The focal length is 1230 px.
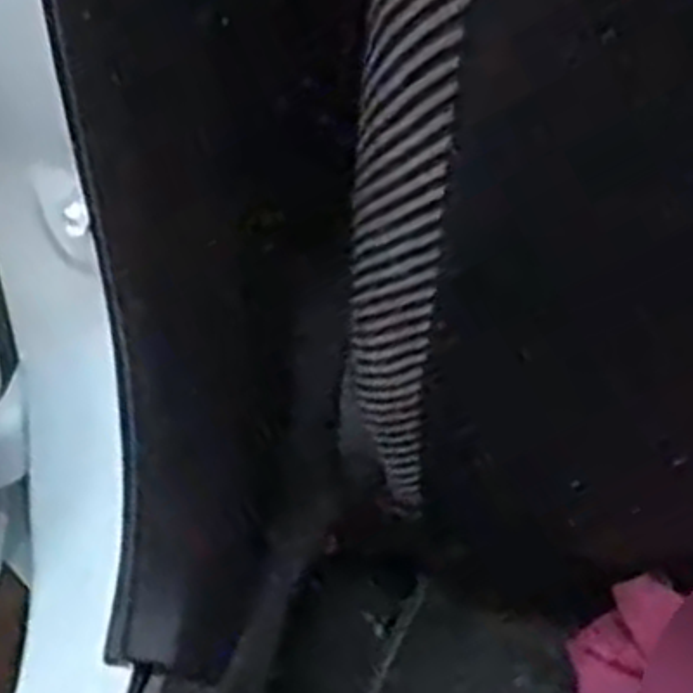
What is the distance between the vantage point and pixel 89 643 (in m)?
0.563

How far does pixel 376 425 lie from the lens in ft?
1.898

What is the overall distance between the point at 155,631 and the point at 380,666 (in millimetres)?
184

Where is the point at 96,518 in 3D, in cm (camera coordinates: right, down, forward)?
(-11.8, 8.1, 56.9)

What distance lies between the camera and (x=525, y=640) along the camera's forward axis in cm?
71.7

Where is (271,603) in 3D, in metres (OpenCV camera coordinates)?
(-0.036, 0.124, 0.582)

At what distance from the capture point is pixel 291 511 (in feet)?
1.893

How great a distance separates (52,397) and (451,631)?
301 mm

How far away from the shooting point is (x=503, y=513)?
2.451 feet

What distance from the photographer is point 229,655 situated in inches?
22.37

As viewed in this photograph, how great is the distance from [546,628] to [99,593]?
284mm

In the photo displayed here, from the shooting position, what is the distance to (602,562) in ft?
2.370

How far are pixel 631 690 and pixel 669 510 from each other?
0.359 ft

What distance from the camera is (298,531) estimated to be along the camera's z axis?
1.897ft

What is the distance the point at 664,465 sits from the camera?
2.362 ft

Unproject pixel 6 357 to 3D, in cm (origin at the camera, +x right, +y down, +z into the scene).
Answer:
(-15.5, 0.5, 54.9)

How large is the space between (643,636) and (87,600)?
274 millimetres

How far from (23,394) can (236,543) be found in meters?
0.122
